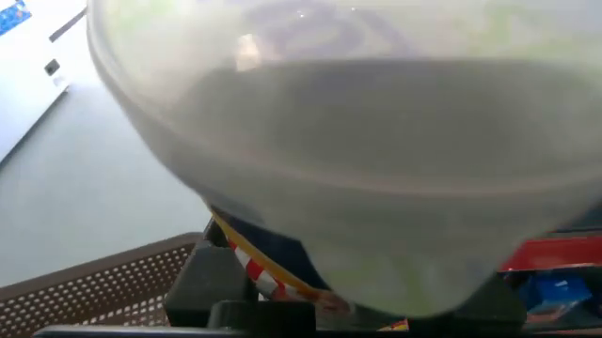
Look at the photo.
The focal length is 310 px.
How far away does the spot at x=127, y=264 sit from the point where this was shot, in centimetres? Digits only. 40.0
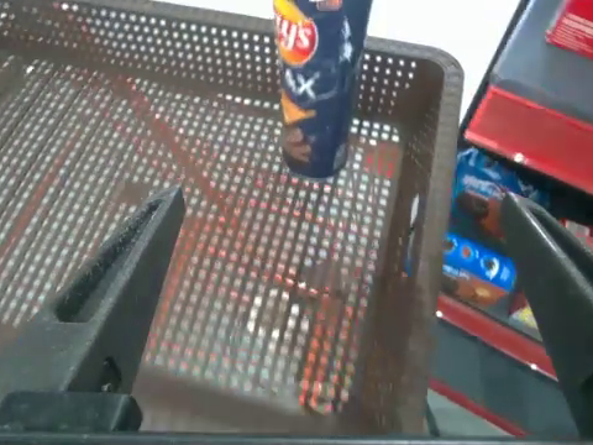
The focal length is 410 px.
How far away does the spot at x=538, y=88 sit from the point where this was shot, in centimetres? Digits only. 27.5
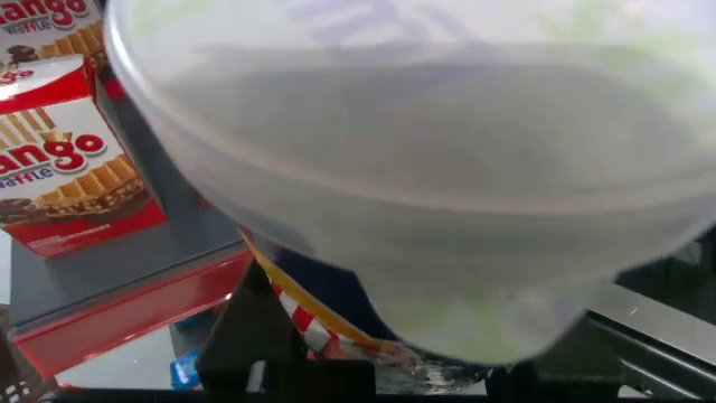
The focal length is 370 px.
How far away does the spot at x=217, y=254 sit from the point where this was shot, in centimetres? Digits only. 30.8
